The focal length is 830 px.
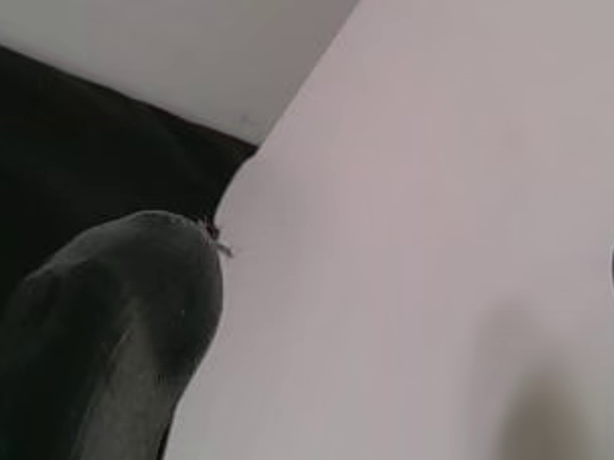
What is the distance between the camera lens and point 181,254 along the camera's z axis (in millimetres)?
87

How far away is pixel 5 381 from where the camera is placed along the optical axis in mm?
64

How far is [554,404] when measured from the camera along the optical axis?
0.118 meters

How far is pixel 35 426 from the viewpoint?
0.062 m

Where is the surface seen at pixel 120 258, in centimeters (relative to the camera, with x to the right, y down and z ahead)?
(-1.8, 0.3, 8.0)

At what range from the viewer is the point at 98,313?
7.1 centimetres

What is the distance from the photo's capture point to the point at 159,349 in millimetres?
77

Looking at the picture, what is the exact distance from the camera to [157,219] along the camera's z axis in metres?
0.092

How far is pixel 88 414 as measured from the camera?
0.065 metres

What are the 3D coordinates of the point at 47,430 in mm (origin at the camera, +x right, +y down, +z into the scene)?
(-19, 15, 62)

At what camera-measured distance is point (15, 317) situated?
0.071 metres
